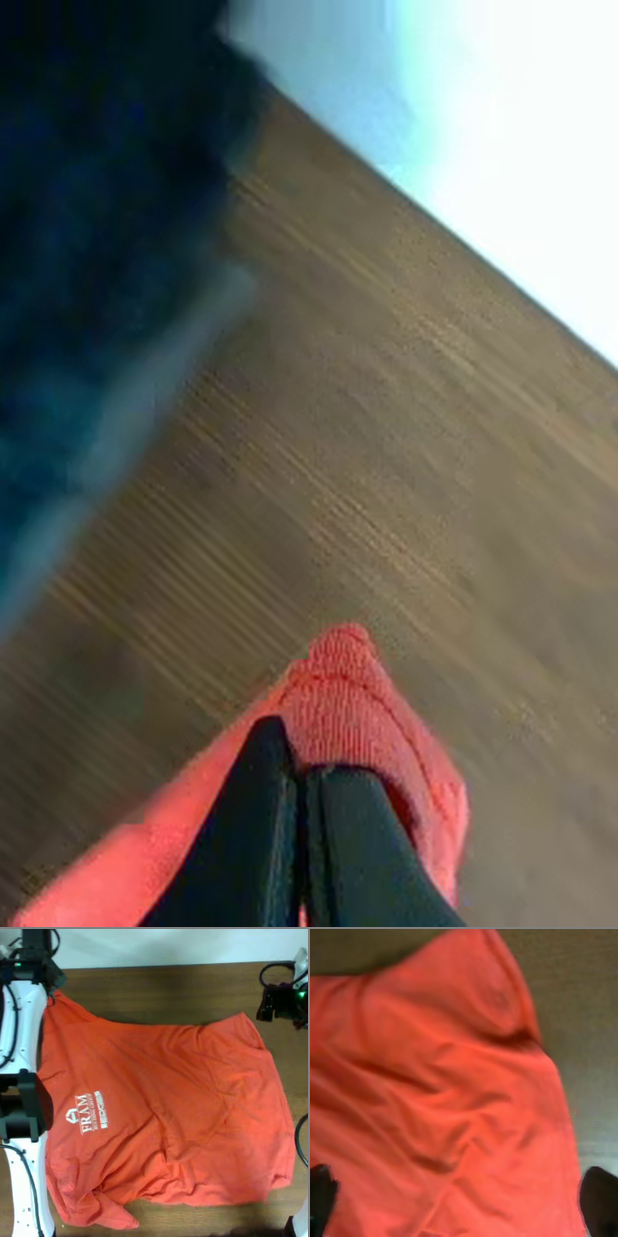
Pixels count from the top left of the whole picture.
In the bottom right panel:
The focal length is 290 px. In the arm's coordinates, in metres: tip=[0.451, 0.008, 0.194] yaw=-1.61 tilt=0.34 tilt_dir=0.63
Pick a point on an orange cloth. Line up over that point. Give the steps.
Orange cloth: at (397, 1075)
Going straight down, the gripper lands at: (501, 1077)
Offset right in the picture ≈ -0.109 m
Offset up in the picture ≈ -0.002 m
Picture right, in the arm's axes = (cos(yaw), sin(yaw)) = (cos(-1.61), sin(-1.61)) = (-0.039, -0.999)
Picture up, in the arm's axes = (-sin(yaw), cos(yaw)) = (0.999, -0.039)
Move = offset right · picture right + offset up · picture up = -0.109 · (-0.039, -0.999) + (-0.002) · (0.999, -0.039) = (0.002, 0.109) m
Target = tip + move = (0.451, 0.008) + (0.002, 0.109) = (0.453, 0.117) m
Length of the move = √(0.002² + 0.109²) = 0.109 m
Lined up already (within 0.02 m)? 0.109 ≥ 0.02, so no
